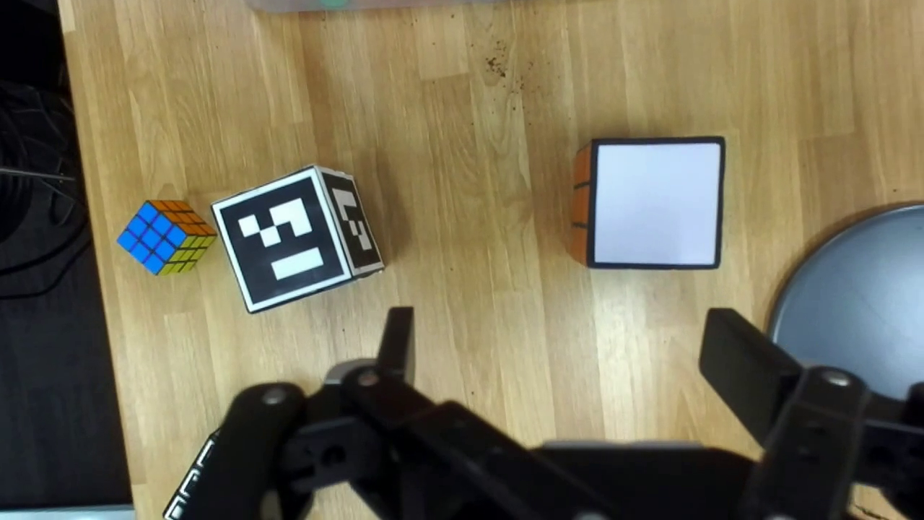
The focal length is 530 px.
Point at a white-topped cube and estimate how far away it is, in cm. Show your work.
Position in the image: (657, 206)
Endpoints: (647, 138), (647, 269)
Span in the image = 269 - 138 = 131 px
Physical span ≈ 5.4 cm
Distance from the camera = focal length * physical span / span in the image = 530 * 5.4 / 131 = 21.8 cm
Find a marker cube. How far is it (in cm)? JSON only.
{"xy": [285, 242], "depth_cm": 24.5}
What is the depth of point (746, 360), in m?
0.136
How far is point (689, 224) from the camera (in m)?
0.220
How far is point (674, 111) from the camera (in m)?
0.273
